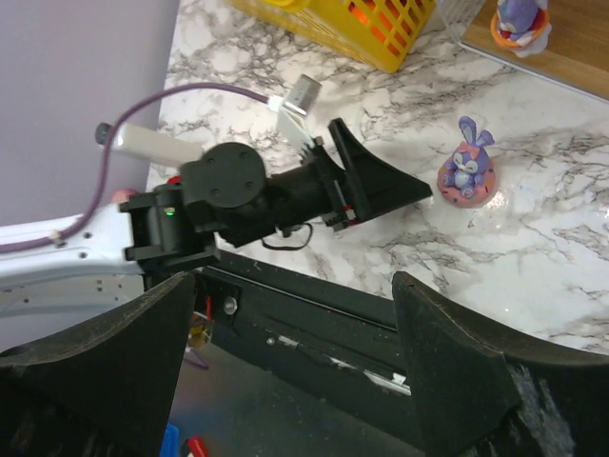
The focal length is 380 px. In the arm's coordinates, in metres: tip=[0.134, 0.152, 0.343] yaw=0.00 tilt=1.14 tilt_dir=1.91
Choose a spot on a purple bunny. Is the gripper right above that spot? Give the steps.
Purple bunny: pixel (468, 166)
Where the gripper would land: (478, 284)
Error right in the image: about 0.009 m (measured parallel to the ground, though from here the point appears left of the landing spot)
Error up in the image: about 0.122 m
Image right, in the arm's axes = (cos(yaw), sin(yaw)) = (cos(0.00), sin(0.00)) = (1.000, 0.000)
Image up, in the arm's axes = (-sin(yaw), cos(yaw)) = (0.000, 1.000)
Move = error right * image right + error up * image up = 0.009 * (1.000, 0.000) + 0.122 * (0.000, 1.000) = (0.009, 0.122) m
New position = tip + move = (0.134, 0.152) + (0.009, 0.122) = (0.143, 0.274) m
Distance to move = sqrt(0.009^2 + 0.122^2) = 0.122 m
Lined up (within 0.02 m)? 0.122 >= 0.02, so no
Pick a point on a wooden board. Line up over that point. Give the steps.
Wooden board: pixel (574, 59)
Where the gripper would land: (478, 284)
Error right in the image: about 0.111 m
Error up in the image: about 0.220 m
Image right, in the arm's axes = (cos(yaw), sin(yaw)) = (cos(0.00), sin(0.00)) = (1.000, 0.000)
Image up, in the arm's axes = (-sin(yaw), cos(yaw)) = (0.000, 1.000)
Move = error right * image right + error up * image up = 0.111 * (1.000, 0.000) + 0.220 * (0.000, 1.000) = (0.111, 0.220) m
New position = tip + move = (0.134, 0.152) + (0.111, 0.220) = (0.245, 0.372) m
Distance to move = sqrt(0.111^2 + 0.220^2) = 0.246 m
Already lined up (within 0.02 m)? 0.246 >= 0.02, so no
